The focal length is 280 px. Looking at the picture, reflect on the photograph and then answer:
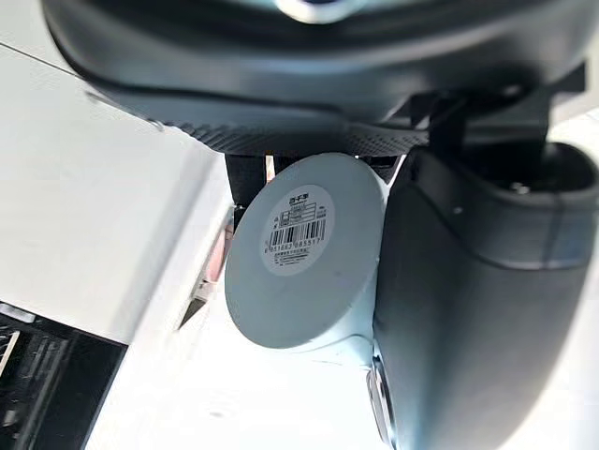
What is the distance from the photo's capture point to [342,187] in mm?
83

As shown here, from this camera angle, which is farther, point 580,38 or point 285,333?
point 285,333

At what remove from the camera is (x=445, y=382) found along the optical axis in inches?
2.09

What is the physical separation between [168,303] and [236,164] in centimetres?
41.9

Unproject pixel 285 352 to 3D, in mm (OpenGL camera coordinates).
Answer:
(-7, -31, -76)

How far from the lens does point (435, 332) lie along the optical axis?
0.169 ft

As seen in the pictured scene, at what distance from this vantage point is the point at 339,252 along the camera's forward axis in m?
0.074

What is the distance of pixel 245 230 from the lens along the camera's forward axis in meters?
0.107

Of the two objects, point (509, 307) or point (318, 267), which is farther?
point (318, 267)

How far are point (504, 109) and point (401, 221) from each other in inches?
0.99

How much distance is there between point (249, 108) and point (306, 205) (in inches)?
1.58

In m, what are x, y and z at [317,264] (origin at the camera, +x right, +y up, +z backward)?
(0.001, -0.007, -0.078)

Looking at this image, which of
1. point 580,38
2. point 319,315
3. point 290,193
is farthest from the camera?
point 290,193

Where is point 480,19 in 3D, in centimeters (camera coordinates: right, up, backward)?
(2.3, 3.0, -3.8)

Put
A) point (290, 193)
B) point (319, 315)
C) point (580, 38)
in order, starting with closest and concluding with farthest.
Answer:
point (580, 38)
point (319, 315)
point (290, 193)

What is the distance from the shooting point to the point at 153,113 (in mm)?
60

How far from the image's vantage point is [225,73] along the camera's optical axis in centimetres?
4.7

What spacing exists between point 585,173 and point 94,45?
0.263ft

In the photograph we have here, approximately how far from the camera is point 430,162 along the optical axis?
50mm

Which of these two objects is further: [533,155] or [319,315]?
[319,315]

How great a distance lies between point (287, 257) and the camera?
0.087 meters

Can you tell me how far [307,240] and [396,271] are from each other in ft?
0.102
